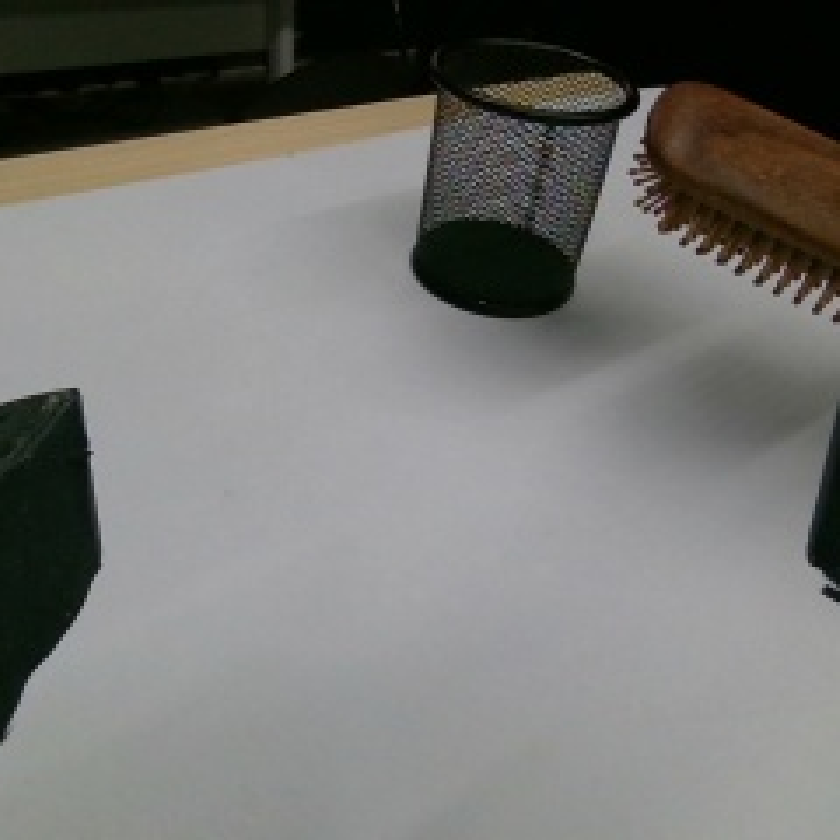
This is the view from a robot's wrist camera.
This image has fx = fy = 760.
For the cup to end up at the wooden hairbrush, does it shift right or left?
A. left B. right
B
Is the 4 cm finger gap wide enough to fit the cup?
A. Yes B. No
B
